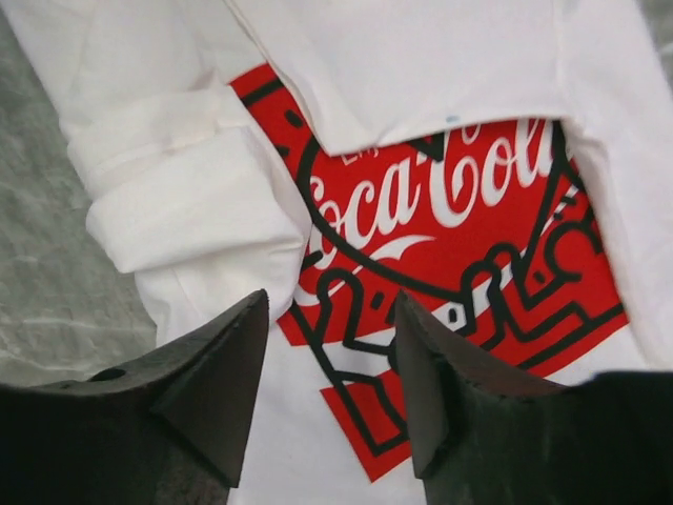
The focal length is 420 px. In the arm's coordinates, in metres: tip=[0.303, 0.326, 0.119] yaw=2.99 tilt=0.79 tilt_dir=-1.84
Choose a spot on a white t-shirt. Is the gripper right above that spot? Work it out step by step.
White t-shirt: at (470, 216)
Going straight down, the gripper lands at: (317, 265)
Gap right in the picture ≈ 0.095 m
Gap up in the picture ≈ 0.030 m
Picture right, in the arm's axes = (cos(yaw), sin(yaw)) = (cos(2.99), sin(2.99)) = (-0.989, 0.151)
Picture up, in the arm's axes = (-sin(yaw), cos(yaw)) = (-0.151, -0.989)
Move = gap right × picture right + gap up × picture up = 0.095 × (-0.989, 0.151) + 0.030 × (-0.151, -0.989) = (-0.098, -0.015) m
Target = tip + move = (0.303, 0.326) + (-0.098, -0.015) = (0.205, 0.311) m
Distance to move = √((-0.098)² + (-0.015)²) = 0.099 m
Lined up (within 0.02 m)? 0.099 ≥ 0.02, so no
